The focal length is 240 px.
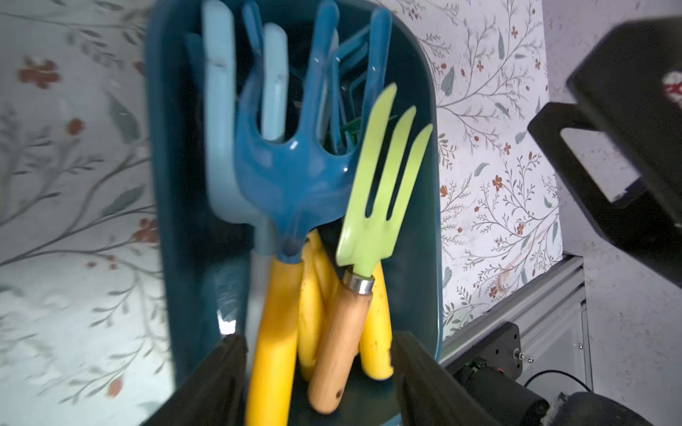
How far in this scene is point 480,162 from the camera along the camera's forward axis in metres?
0.284

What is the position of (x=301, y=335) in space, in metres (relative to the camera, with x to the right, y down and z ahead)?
(-0.016, 0.078, 0.159)

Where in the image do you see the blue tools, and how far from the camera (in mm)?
(295,177), 122 mm

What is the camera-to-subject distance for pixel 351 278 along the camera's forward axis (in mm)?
144

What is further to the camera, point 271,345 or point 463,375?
point 463,375

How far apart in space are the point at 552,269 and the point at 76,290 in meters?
0.564

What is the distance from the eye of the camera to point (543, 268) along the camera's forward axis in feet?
1.188

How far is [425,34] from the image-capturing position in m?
0.238

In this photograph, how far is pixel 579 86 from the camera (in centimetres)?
6.2

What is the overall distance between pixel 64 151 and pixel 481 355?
41.1 centimetres

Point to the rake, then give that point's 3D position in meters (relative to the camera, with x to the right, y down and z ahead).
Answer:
(363, 240), at (0.022, 0.016, 0.138)

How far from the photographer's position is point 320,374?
15.1 cm

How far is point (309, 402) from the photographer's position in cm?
15.6

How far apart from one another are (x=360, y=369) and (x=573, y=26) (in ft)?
1.737

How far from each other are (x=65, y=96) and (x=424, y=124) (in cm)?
21.4

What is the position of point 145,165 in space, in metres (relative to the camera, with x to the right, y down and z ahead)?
(-0.110, -0.027, 0.147)

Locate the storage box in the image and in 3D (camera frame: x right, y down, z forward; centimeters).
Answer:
(424,240), at (7.3, 2.0, 17.4)

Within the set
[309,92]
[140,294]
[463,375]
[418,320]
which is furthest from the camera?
[463,375]

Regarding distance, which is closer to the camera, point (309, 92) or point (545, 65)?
point (309, 92)

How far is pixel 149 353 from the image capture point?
0.151 m
